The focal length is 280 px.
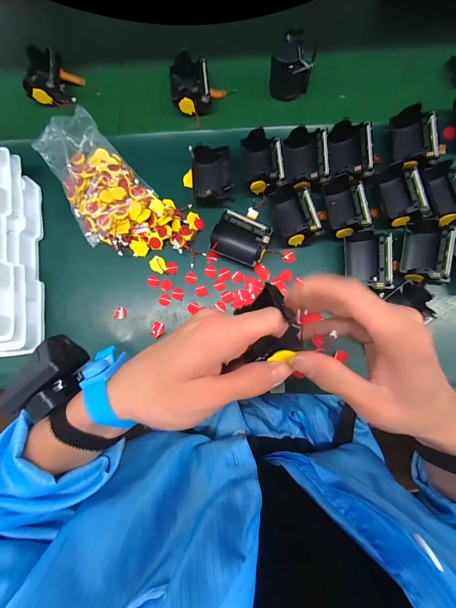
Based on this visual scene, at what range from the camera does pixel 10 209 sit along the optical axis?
0.354 m

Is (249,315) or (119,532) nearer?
(249,315)

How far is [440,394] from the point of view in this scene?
0.603 ft

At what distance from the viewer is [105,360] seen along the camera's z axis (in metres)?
0.203

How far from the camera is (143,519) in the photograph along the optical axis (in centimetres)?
24.1

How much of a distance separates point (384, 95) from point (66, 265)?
0.518 meters

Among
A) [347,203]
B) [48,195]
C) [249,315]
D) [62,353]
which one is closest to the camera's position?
[249,315]

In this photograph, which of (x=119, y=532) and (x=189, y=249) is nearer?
(x=119, y=532)

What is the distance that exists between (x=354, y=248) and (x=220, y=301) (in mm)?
184

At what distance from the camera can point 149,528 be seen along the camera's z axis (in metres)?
0.239

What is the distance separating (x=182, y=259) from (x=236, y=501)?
0.276m

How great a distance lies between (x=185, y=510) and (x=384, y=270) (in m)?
0.341

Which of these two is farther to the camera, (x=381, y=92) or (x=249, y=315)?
(x=381, y=92)

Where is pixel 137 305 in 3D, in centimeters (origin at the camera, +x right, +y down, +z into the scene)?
(-12.3, 0.2, 37.8)

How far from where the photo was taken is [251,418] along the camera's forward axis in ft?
1.421

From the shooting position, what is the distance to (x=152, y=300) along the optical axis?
376 millimetres

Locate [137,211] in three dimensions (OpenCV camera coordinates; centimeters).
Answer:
(-12.2, -12.4, 37.1)

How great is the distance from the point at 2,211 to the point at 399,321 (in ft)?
1.466

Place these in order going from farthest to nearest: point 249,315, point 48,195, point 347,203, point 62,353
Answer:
point 48,195
point 347,203
point 62,353
point 249,315

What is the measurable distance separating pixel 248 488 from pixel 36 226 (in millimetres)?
419

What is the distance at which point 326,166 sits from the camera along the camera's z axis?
34.6 cm

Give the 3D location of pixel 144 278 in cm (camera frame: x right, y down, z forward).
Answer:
(-11.5, -3.5, 38.1)

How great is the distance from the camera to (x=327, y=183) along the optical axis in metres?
0.345
